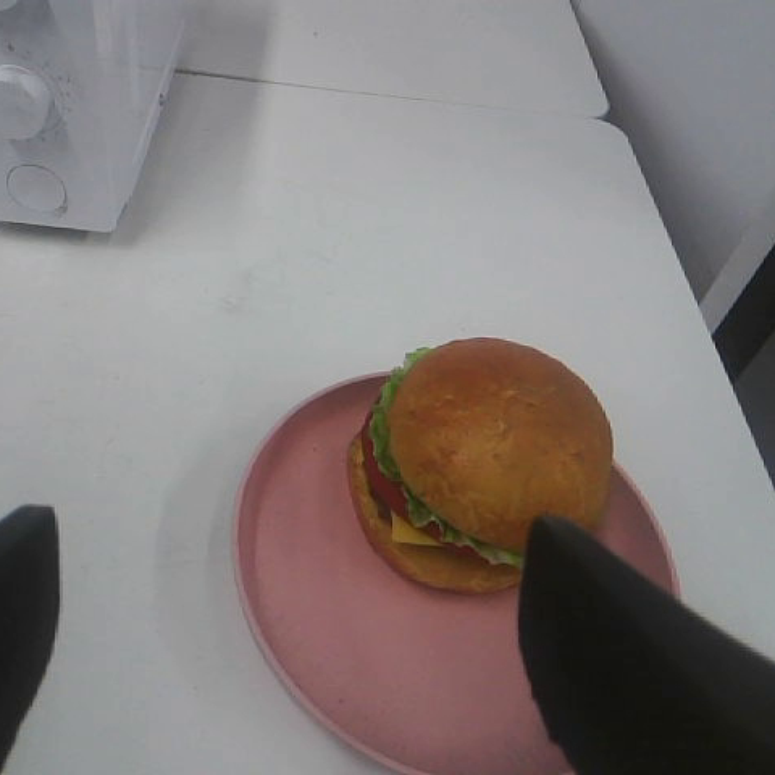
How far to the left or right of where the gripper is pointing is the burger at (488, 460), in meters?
It comes to 0.080 meters right.
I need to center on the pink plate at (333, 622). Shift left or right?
Going by the photo, right.
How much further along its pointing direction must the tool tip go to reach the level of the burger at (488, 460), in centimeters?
Approx. 18.7 centimeters.
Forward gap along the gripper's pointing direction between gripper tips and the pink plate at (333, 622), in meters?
0.192 meters along the approach axis.
